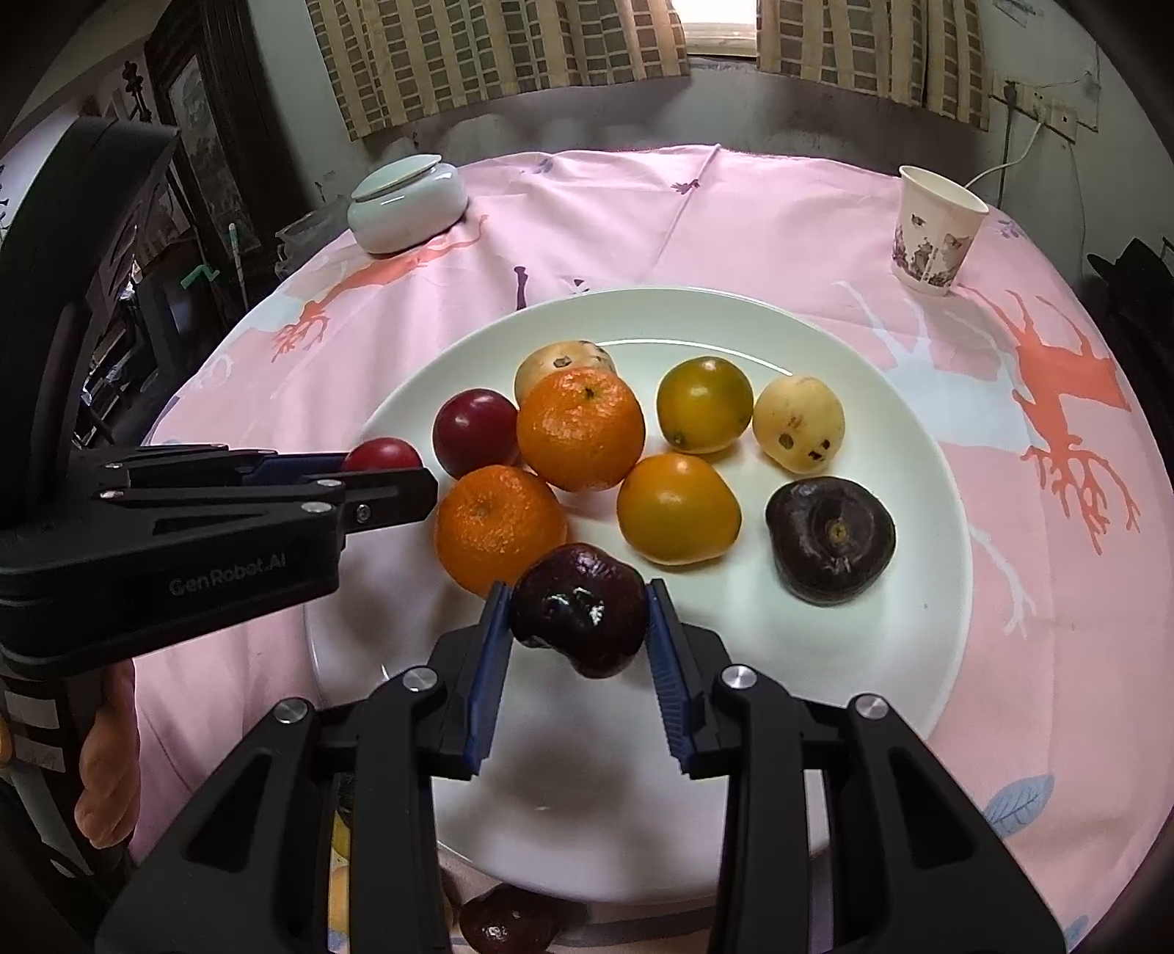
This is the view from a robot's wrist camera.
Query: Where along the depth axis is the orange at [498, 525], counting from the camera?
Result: 14.3 centimeters
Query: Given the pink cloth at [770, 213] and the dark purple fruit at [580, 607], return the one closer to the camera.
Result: the dark purple fruit
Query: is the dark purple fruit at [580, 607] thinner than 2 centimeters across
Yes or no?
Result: no
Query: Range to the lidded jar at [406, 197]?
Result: 37.2 centimeters
